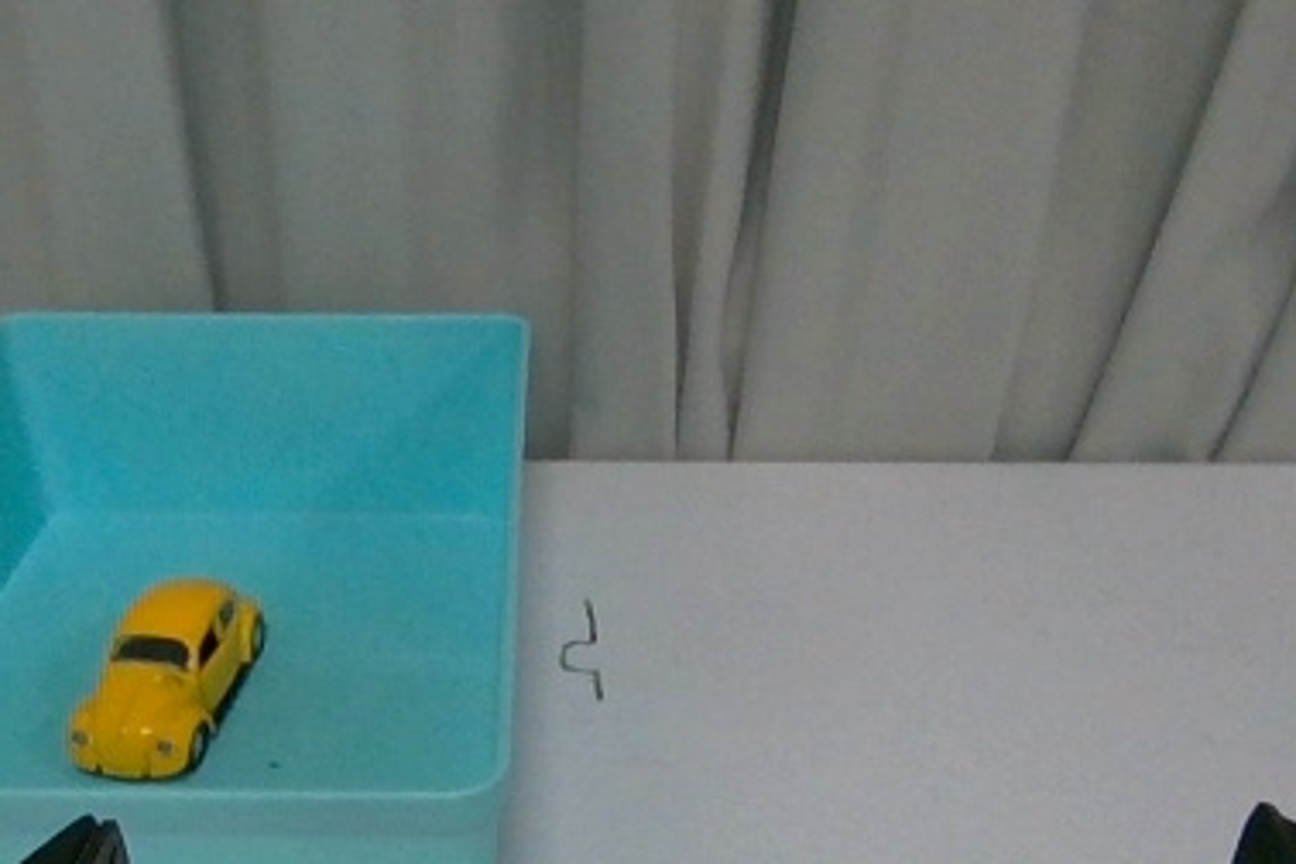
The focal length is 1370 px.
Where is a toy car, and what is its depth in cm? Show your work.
Position in the image: (190, 632)
Opposite edges: (110, 653), (221, 714)
Size in pixels = sqrt((221 - 110)**2 + (714 - 653)**2) = 127 px
Actual size ~ 4.4 cm
Depth = focal length * actual size / size in pixels = 1370 * 4.4 / 127 = 47.5 cm
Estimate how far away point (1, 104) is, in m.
0.57
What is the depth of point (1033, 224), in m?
0.59
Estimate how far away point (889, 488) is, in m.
0.69
